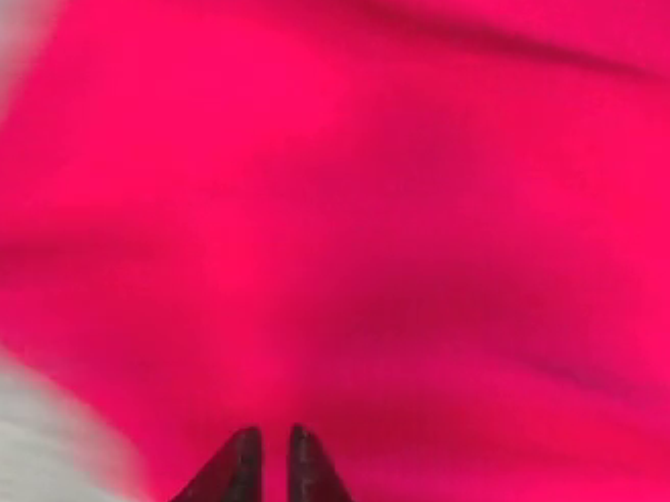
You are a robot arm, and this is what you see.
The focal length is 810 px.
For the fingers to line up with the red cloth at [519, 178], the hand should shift 4.9 cm right.
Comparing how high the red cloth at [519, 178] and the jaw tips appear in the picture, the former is higher.
